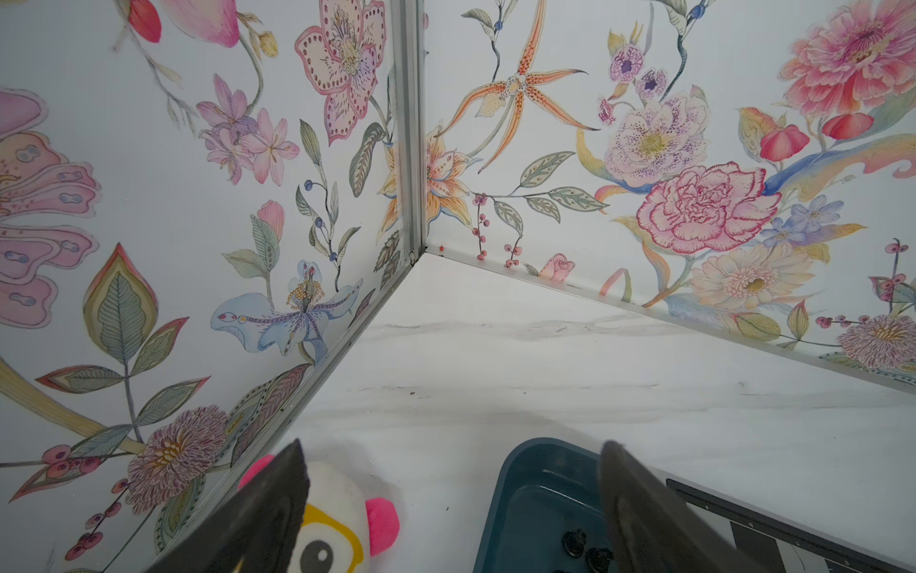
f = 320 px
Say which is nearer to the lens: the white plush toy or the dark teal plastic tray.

The white plush toy.

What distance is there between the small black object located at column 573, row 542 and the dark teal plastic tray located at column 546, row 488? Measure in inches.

1.8 in.

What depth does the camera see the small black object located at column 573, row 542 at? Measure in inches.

11.0 in.

